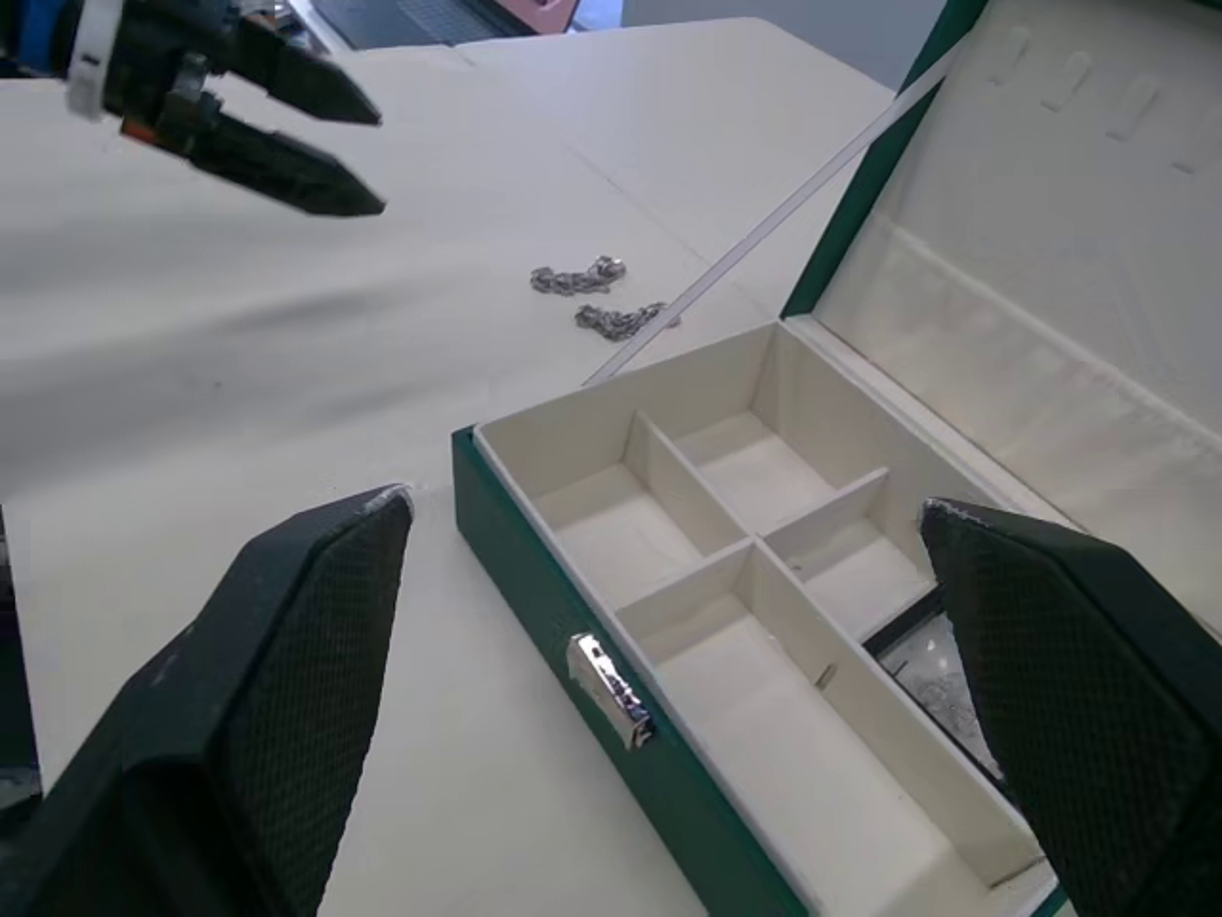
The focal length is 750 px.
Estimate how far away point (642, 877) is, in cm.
23.5
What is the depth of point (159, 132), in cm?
28.6
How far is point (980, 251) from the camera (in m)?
0.301
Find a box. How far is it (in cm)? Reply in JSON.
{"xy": [694, 524], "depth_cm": 32.2}
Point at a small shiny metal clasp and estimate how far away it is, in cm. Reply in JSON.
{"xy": [592, 667], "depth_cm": 22.6}
